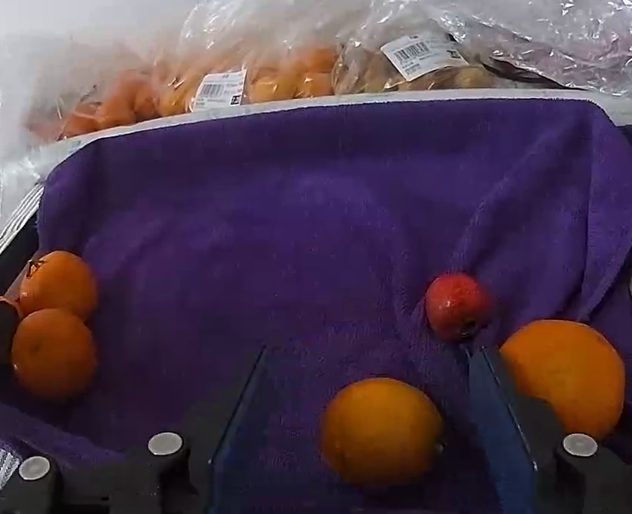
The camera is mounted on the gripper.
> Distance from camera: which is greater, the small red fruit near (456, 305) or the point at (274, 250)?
The point at (274, 250), it's more distant.
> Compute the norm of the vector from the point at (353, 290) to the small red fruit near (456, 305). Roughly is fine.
Roughly 5 cm in a straight line.
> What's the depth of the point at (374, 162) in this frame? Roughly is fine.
That's 24 cm.
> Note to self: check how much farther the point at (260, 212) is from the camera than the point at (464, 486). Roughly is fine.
By about 12 cm.
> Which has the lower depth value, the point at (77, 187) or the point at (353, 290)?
The point at (353, 290) is closer.
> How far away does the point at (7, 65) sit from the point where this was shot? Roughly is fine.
Around 29 cm.
